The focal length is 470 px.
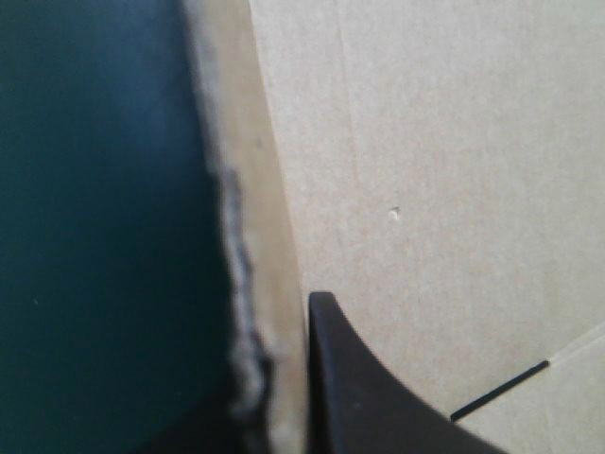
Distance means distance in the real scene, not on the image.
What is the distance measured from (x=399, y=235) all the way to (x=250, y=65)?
0.097 meters

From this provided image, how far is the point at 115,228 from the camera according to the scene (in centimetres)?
18.2

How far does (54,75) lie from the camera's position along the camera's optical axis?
0.175 meters

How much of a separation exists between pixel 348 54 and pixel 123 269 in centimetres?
12.6

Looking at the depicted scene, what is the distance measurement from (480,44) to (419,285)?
0.362 feet

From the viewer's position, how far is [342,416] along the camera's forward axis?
0.066m

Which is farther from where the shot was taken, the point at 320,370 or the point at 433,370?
the point at 433,370

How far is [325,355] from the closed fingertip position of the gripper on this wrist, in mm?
35

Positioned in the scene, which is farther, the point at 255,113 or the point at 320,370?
the point at 255,113

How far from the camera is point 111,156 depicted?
18.0 centimetres

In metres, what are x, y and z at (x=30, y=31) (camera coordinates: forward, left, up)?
(0.173, 0.098, 0.063)

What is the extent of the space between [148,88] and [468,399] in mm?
197

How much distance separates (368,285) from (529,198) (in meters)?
0.087

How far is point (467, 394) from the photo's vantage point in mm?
220

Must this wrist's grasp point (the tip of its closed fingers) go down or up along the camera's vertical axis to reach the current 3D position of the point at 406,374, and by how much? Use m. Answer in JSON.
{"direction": "down", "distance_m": 0.046}

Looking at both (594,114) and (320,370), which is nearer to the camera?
(320,370)

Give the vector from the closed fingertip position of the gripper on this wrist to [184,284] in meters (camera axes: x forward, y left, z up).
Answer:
(0.069, 0.048, -0.001)

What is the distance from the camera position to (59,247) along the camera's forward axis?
0.179 meters

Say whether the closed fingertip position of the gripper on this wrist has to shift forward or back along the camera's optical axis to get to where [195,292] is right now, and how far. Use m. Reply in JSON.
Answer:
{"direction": "forward", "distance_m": 0.070}

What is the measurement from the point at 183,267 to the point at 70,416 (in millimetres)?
71

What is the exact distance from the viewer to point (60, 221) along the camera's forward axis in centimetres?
17.9

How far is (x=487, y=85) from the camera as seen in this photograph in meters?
0.211

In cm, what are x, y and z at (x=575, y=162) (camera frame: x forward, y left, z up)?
(22.3, -13.0, 2.0)

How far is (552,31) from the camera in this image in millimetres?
215

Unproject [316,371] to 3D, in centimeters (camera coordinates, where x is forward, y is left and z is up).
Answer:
(9.1, -0.3, -3.3)
